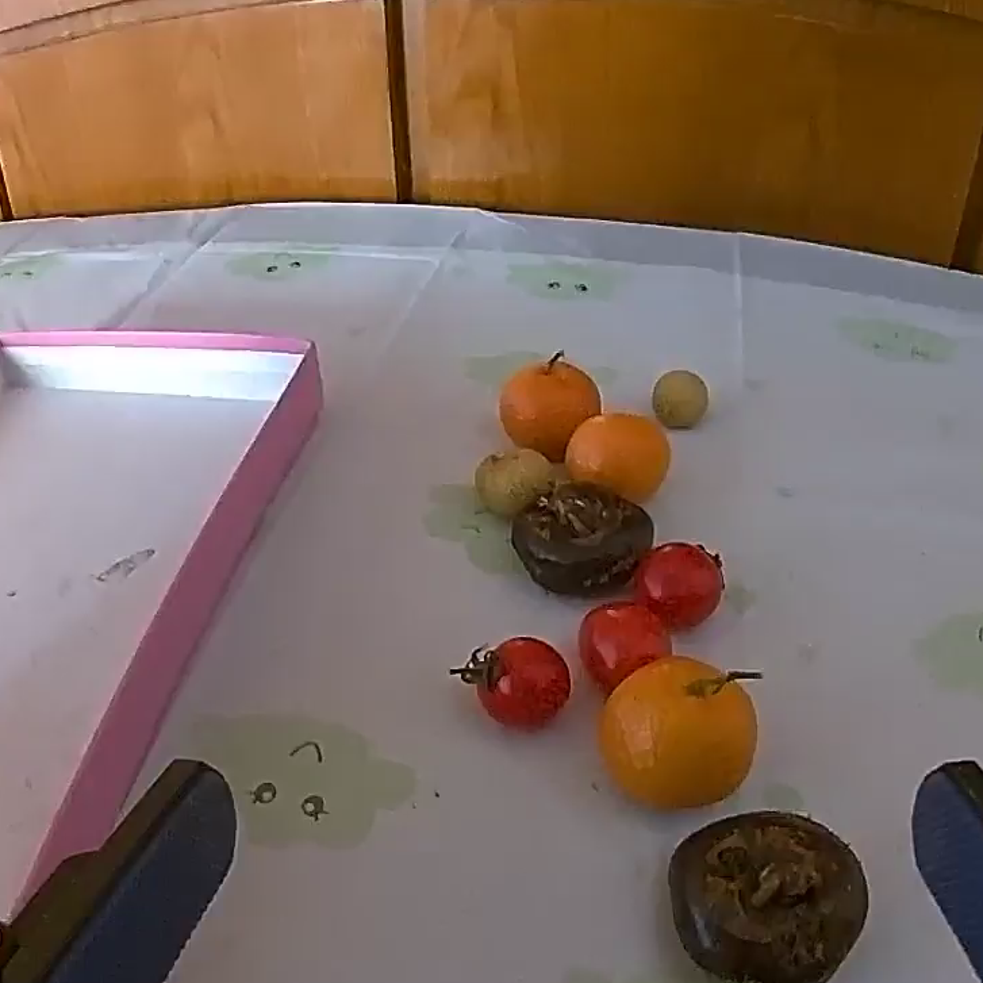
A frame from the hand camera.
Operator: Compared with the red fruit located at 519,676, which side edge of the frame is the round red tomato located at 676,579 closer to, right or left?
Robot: right
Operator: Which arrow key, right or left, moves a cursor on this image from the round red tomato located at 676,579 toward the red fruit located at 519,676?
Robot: left
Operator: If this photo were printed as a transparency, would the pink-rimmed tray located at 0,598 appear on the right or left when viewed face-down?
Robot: right
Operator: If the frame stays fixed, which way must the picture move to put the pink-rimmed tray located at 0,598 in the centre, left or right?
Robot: right
